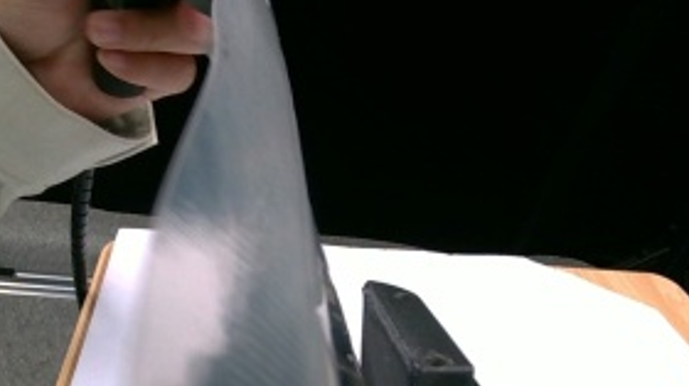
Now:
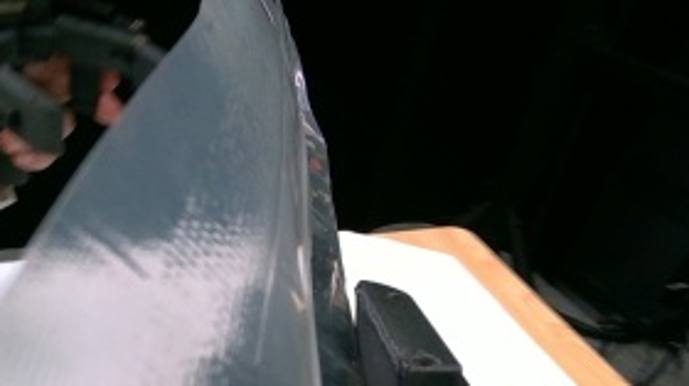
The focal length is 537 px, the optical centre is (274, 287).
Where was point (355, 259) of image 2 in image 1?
[536, 295]
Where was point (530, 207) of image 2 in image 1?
out of view
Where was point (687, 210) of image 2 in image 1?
out of view
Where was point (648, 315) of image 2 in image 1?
out of view
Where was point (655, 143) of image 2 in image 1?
out of view
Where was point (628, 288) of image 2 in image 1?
out of view
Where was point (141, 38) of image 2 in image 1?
out of view
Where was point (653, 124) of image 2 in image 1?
out of view
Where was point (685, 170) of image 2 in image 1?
out of view
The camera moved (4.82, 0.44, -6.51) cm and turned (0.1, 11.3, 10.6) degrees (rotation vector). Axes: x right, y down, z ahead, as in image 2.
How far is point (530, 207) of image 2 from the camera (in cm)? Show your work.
Same point in image 1: out of view, so can't triangulate
Depth ≈ 152.5 cm
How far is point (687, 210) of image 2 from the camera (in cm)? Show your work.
Same point in image 1: out of view, so can't triangulate
Depth ≈ 134.1 cm
